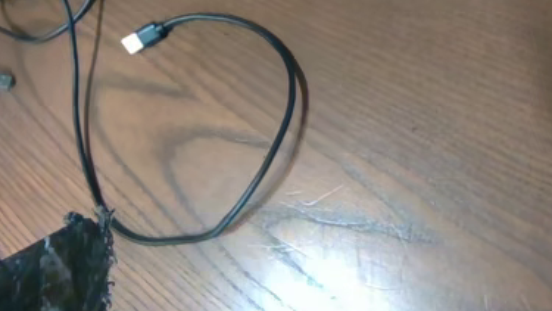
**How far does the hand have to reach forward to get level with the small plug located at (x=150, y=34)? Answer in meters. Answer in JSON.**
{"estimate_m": 0.281}

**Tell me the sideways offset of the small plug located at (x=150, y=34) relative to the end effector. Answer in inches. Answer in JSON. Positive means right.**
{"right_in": -5.8}

